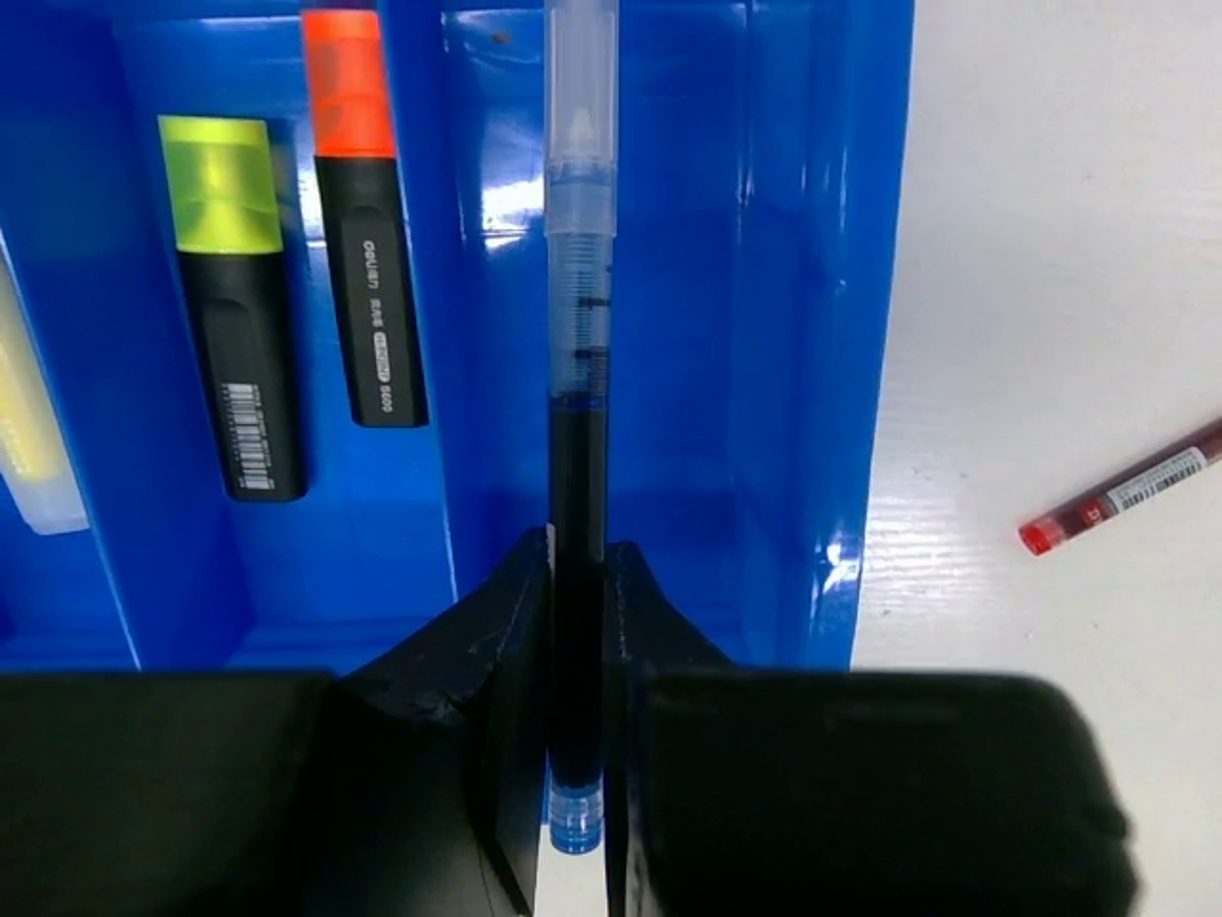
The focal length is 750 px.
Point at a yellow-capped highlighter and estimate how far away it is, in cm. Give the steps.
Pixel: (218, 157)
Opposite edges: (212, 119), (266, 499)
Size in pixels = √((266 − 212)² + (499 − 119)²) = 384 px
Real size ≈ 10.2 cm
Distance from the camera = focal length × real size / size in pixels = 750 × 10.2 / 384 = 19.9 cm
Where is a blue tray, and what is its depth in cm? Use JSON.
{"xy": [760, 109], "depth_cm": 19.1}
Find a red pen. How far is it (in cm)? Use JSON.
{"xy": [1198, 449], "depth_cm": 23.8}
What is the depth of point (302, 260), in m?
0.207
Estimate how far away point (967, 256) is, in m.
0.219
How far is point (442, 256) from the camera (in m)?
0.185
